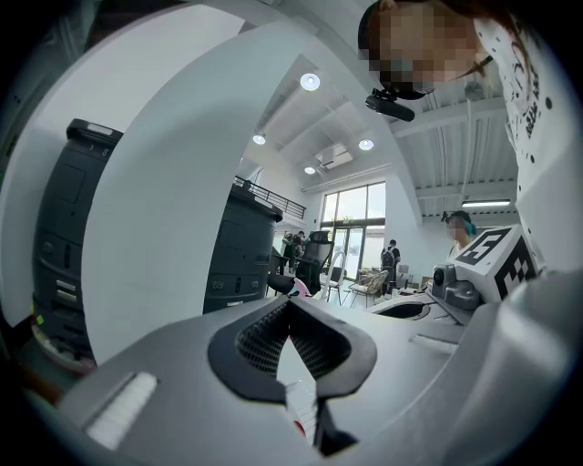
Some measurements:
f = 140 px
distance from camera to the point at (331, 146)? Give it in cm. 486.5
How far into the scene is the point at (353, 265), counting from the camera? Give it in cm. 513.6
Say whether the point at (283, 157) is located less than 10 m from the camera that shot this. Yes.
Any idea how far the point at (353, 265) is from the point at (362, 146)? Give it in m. 4.569
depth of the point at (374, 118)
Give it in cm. 111.4
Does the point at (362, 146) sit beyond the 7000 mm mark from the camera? No.
